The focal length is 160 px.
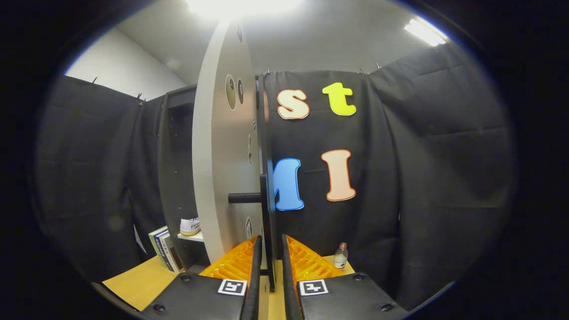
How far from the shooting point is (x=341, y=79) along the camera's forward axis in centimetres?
78.4

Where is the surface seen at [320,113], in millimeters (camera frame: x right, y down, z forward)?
(180, -268, 783)

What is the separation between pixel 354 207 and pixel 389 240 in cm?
35.6

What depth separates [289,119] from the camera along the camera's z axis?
78.4 centimetres

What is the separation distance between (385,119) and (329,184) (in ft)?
1.648

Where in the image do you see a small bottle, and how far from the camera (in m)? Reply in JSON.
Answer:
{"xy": [340, 256], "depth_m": 0.507}

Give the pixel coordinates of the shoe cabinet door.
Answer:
(223, 151)

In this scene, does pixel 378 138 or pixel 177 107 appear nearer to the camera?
pixel 177 107

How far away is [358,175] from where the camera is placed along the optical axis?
743 mm

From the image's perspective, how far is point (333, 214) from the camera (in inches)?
28.91

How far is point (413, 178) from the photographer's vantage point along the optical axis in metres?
0.642

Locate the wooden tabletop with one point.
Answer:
[139, 283]

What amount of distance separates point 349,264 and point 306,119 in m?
0.838

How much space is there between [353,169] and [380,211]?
298 mm

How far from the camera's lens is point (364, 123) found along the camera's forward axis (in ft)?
2.493

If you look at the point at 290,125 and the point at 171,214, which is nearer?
the point at 171,214

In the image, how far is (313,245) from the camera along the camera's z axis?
0.723m

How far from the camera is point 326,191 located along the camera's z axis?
0.748 m

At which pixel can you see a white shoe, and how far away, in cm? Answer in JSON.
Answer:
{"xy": [190, 226], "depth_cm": 44.5}

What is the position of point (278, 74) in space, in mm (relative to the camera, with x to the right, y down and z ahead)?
(-25, -565, 818)

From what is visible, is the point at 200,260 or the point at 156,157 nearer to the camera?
the point at 200,260

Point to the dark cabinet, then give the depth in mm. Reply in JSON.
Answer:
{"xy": [176, 171], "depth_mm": 519}
